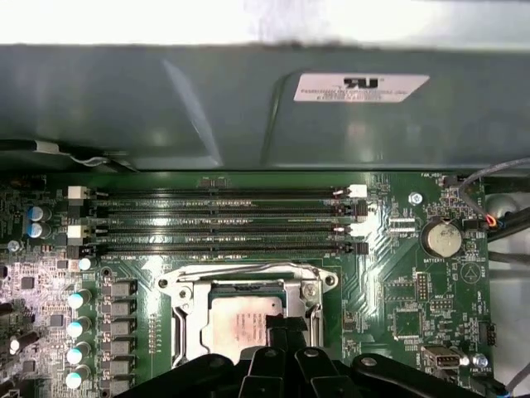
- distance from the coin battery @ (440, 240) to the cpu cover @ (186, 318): 5.8 in.
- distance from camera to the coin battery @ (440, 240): 7.3 in.
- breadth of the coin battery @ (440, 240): 0.9 in.
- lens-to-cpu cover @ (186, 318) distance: 7.0 in.
